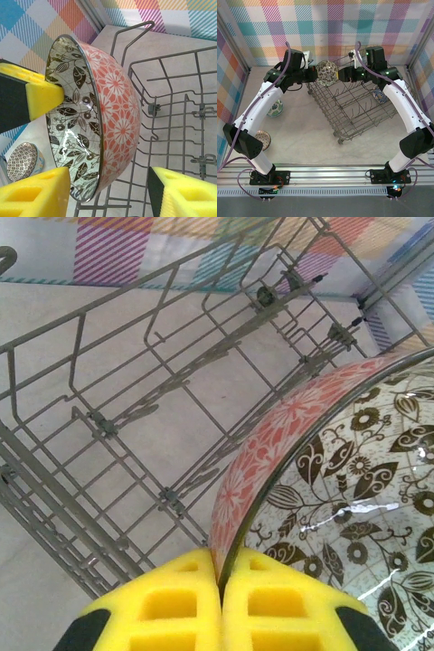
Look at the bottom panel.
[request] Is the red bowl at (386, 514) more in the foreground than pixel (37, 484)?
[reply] yes
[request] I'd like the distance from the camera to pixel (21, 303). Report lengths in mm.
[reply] 425
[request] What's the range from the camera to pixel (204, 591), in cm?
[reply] 7
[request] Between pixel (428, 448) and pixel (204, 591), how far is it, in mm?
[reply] 102
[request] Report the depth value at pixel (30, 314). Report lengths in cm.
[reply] 43
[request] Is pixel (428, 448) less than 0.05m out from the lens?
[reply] no
